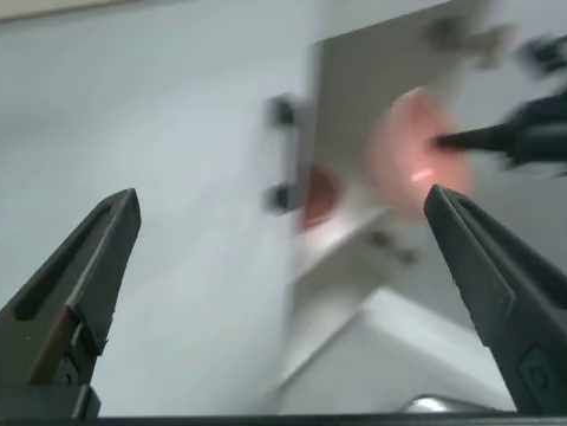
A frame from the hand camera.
the spot at pixel x=18, y=149 depth from viewpoint: 6.6 inches.
lens-to-spot at pixel x=113, y=134 distance: 8.0 inches.
the spot at pixel x=305, y=50 z distance from camera: 12.1 inches.
the spot at pixel x=56, y=344 distance from lens: 2.8 inches.
estimated depth of the spot at pixel x=36, y=201: 7.3 inches.
depth at the spot at pixel x=333, y=94: 29.4 inches.
the spot at pixel x=331, y=81 camera range: 28.8 inches.
